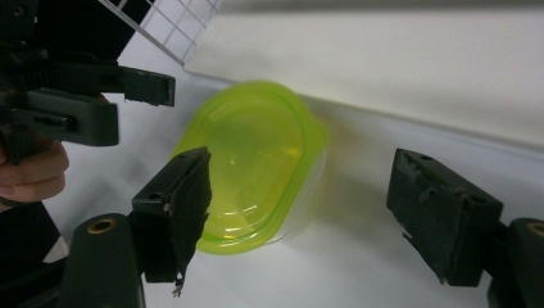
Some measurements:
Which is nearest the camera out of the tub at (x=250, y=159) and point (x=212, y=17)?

tub at (x=250, y=159)

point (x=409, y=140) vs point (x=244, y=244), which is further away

point (x=409, y=140)

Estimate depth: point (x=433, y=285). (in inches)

6

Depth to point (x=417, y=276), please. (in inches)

6

